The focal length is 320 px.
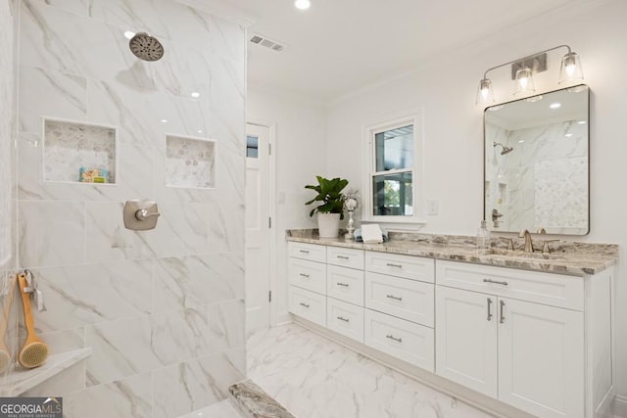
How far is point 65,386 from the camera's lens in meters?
1.49

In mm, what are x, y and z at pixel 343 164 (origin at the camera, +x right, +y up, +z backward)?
(347, 512, -3723)

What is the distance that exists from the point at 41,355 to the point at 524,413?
7.93 ft

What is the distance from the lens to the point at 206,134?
1942 mm

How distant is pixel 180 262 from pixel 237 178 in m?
0.62

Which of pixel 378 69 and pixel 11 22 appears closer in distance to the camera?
pixel 11 22

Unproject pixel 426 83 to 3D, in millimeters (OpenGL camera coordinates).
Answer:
(1030, 1142, -2916)

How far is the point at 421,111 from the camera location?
295 cm

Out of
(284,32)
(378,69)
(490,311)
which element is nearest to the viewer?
(490,311)

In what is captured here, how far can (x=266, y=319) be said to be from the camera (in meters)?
3.39

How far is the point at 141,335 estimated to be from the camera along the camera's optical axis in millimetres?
1709

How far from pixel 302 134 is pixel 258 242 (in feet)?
4.40

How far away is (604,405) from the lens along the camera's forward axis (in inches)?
68.0

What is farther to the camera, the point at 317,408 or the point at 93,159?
the point at 317,408

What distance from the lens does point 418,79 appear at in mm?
2979

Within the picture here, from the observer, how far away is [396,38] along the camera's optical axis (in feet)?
8.18

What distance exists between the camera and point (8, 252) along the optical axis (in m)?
1.22

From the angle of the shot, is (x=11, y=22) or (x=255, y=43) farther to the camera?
(x=255, y=43)

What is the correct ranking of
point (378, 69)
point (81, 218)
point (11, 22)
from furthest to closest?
point (378, 69) → point (81, 218) → point (11, 22)

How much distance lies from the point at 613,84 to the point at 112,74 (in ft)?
9.41

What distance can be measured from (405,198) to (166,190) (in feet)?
7.17

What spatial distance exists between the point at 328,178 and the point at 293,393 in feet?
7.94

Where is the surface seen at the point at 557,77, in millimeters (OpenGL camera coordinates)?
(1646, 884, -2156)
